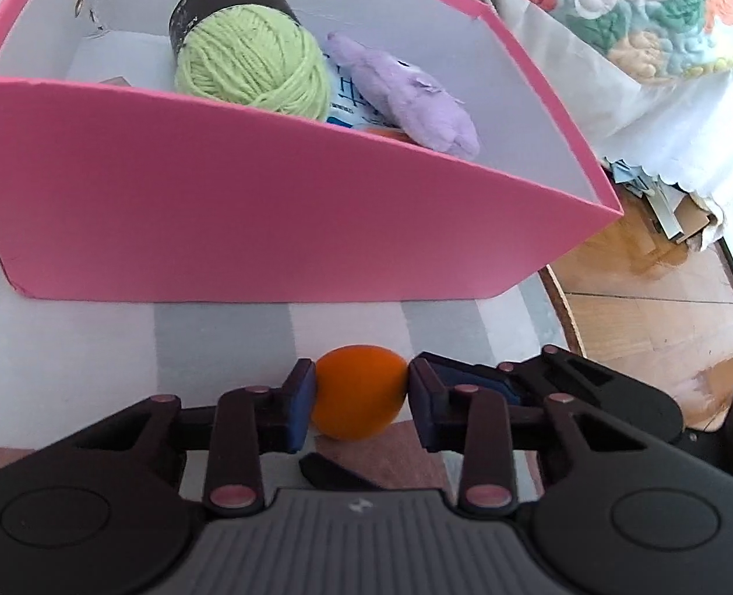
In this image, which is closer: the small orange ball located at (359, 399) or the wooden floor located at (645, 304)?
The small orange ball
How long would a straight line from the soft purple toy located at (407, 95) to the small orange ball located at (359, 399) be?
Roughly 17.5 cm
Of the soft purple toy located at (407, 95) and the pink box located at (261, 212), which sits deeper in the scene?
The soft purple toy
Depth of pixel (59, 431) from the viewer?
Roughly 12.2 cm
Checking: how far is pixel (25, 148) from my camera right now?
Roughly 7.6 cm
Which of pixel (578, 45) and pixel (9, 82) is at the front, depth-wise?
Pixel (9, 82)
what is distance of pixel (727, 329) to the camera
Roughly 77.7 cm
